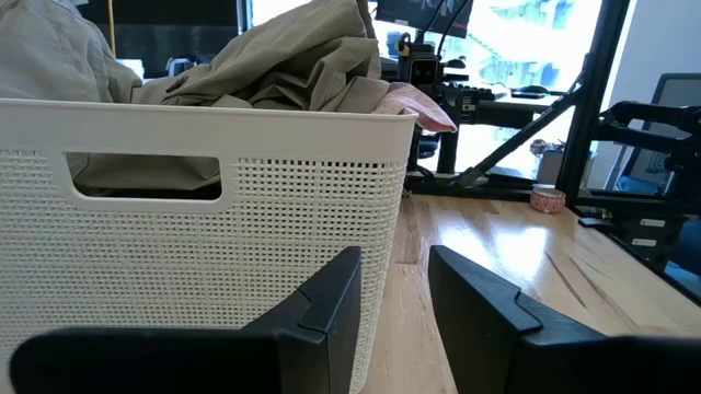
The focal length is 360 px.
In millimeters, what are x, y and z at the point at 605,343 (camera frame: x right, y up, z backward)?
(27, -15, -38)

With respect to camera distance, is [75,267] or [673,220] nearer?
[75,267]

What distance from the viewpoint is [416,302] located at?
0.462 metres

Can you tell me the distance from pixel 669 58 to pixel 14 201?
386.6 centimetres

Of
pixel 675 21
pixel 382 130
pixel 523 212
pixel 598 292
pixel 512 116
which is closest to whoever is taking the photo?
pixel 382 130

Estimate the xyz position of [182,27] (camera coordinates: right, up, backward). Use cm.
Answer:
(-162.6, 163.3, -333.5)

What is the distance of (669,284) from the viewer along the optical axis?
0.525 meters

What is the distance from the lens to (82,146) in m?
0.173

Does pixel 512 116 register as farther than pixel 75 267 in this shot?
Yes

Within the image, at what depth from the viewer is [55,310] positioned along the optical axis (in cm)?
21.8

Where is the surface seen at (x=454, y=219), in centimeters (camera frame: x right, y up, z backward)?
(21.4, -4.2, -75.5)

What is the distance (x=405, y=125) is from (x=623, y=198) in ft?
2.902

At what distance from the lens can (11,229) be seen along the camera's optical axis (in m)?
0.196

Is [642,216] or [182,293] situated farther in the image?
[642,216]

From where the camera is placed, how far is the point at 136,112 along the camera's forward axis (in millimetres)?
164

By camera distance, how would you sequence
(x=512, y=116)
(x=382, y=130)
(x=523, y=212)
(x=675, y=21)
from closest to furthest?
(x=382, y=130) < (x=523, y=212) < (x=512, y=116) < (x=675, y=21)

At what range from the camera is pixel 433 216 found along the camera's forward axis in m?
0.776

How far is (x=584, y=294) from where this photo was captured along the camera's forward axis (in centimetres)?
48.5

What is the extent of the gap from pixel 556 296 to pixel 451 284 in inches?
19.03

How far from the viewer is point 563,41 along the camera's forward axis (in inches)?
118.43

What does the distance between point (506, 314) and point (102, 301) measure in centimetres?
24.2

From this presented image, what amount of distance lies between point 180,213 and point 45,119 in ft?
0.246

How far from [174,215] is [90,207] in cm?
4.5
